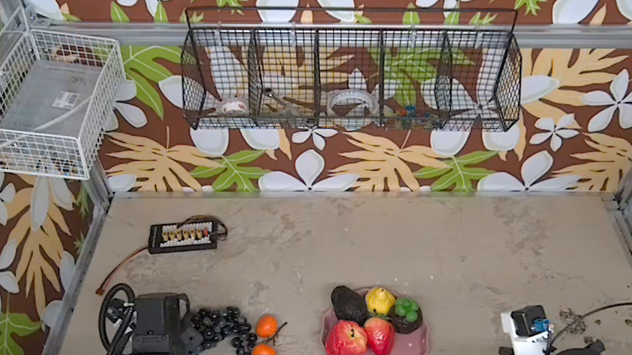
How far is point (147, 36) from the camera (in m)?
0.921
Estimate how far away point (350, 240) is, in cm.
115.6
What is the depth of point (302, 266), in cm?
110.5
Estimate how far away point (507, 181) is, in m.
1.245
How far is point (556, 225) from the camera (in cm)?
118.1
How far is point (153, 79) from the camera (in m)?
1.032
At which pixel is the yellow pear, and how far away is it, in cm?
(381, 301), 98.6 cm
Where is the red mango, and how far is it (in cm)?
(380, 334), 93.5 cm
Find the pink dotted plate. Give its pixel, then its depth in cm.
(409, 350), 97.0 cm
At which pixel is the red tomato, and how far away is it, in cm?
(344, 341), 90.7 cm
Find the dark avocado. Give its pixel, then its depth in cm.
(346, 305), 97.4 cm
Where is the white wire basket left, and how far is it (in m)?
(30, 100), 0.871 m
